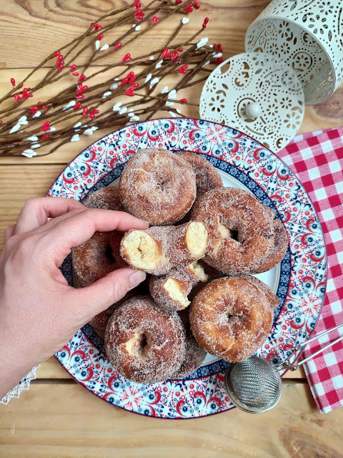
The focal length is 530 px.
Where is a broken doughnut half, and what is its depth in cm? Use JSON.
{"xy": [164, 247], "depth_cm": 41.3}
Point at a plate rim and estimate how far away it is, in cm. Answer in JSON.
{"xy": [106, 174], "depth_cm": 50.1}
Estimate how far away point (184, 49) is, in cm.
53.4
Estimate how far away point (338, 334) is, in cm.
49.8
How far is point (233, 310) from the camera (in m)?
0.43
